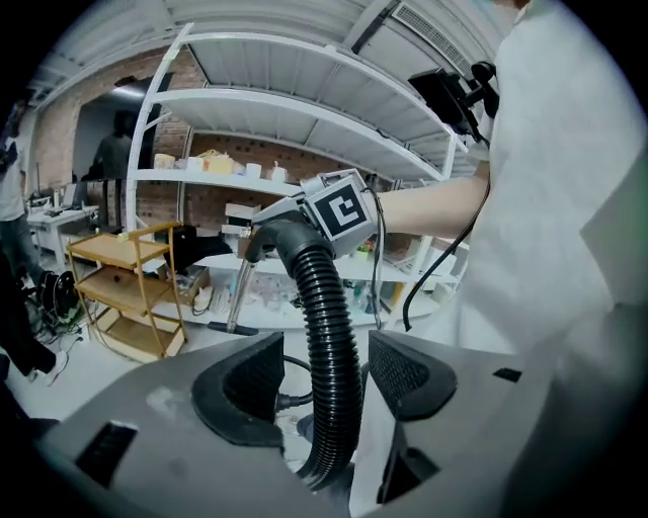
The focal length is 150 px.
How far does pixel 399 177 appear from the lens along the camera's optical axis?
132.3 centimetres

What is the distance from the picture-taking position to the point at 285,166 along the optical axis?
1167 millimetres

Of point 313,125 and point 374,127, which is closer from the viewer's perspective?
point 313,125

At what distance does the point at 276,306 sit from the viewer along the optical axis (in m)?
1.048

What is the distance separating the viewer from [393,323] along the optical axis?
1343mm

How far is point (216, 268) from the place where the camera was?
1182 millimetres

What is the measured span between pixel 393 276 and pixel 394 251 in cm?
86.2

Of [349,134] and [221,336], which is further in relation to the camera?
[221,336]

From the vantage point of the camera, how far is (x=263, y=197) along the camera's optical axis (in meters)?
1.210

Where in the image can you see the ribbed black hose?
[322,293]

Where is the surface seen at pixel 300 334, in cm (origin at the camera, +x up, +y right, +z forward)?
(-58.9, -21.2, 108.5)

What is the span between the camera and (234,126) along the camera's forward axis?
80.4cm

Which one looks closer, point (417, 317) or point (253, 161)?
point (253, 161)

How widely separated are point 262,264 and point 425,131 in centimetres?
163.2

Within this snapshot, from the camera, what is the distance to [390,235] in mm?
1755

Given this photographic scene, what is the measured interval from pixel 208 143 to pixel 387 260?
1939 mm

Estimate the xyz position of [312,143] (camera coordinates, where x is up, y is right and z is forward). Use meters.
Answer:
(0.888, -0.122, 1.024)

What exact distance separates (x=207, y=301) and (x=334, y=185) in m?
1.112
